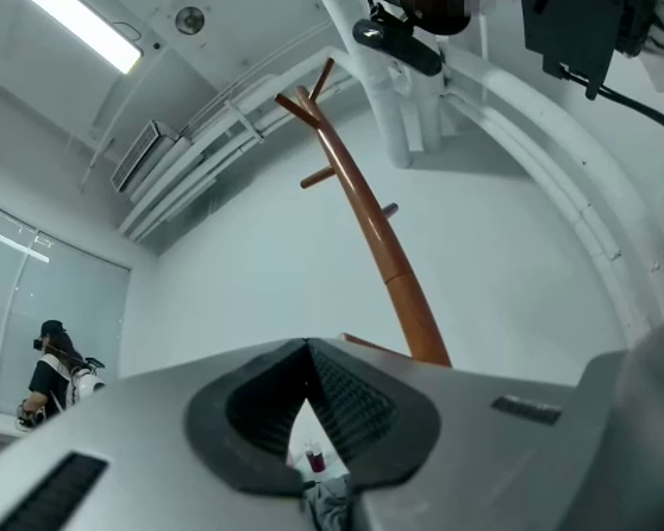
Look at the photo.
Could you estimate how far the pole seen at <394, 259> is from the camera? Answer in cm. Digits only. 21.2
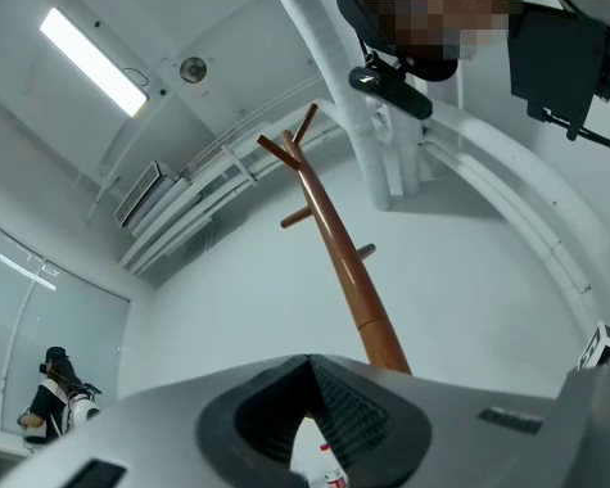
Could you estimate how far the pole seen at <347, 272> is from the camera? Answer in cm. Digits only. 19.7
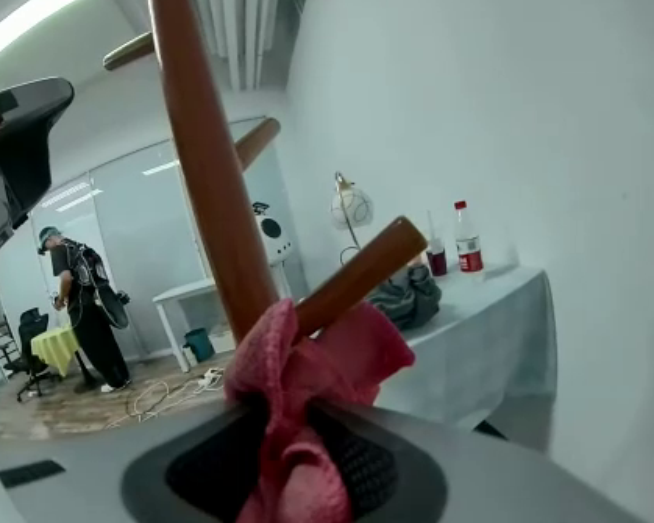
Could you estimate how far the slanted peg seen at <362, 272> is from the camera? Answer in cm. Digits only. 11.5
